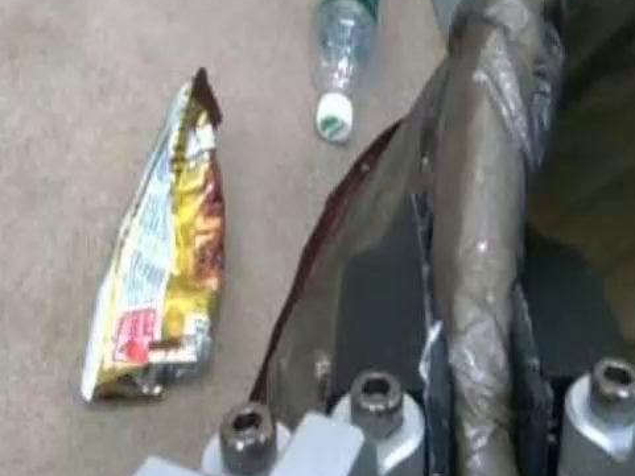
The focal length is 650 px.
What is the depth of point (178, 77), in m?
0.521
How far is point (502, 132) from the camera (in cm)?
12.5
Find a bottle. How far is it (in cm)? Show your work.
Location: (346, 33)
Opposite edges: (315, 36), (371, 47)
Apparent size = sqrt((371 - 315)^2 + (47 - 36)^2) = 57 px
Actual size ≈ 5.3 cm
Distance from the camera = focal length * actual size / apparent size = 650 * 5.3 / 57 = 60.4 cm
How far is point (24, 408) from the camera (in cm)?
36.1
